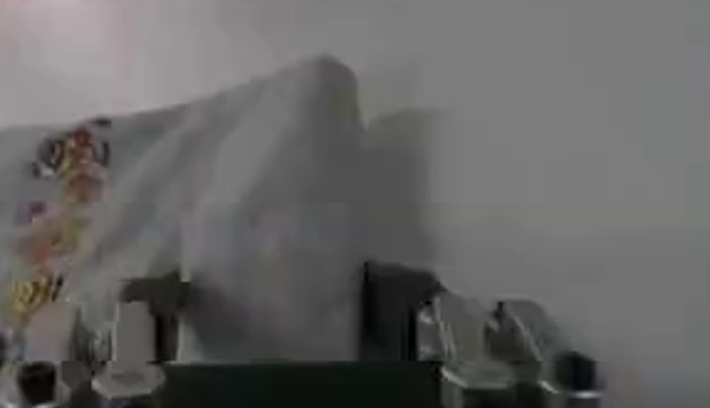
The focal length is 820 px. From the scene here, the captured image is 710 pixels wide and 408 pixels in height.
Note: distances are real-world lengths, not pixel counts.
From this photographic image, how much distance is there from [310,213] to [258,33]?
17.8cm

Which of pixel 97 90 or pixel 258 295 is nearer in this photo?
pixel 258 295

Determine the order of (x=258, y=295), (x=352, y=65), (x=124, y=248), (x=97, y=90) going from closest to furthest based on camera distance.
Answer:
(x=258, y=295) < (x=124, y=248) < (x=352, y=65) < (x=97, y=90)

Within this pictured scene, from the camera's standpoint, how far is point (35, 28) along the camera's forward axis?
1.685 feet

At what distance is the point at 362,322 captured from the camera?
0.214 meters

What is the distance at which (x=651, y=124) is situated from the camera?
25.1 cm

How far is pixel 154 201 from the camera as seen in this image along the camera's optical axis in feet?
0.931

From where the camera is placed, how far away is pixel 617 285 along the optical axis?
219 mm

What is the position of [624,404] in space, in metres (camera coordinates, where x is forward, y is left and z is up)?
(0.198, -0.060, -0.044)

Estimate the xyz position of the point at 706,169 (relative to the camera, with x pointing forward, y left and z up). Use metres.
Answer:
(0.233, -0.094, 0.010)

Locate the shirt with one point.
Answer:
(201, 181)

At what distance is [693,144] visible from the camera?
0.788ft

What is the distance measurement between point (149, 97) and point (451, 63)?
0.506ft

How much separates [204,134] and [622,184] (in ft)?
0.463

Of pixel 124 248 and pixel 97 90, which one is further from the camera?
pixel 97 90

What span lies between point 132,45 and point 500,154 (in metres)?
0.247

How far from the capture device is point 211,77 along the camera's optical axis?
37.5cm

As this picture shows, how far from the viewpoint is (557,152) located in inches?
10.16
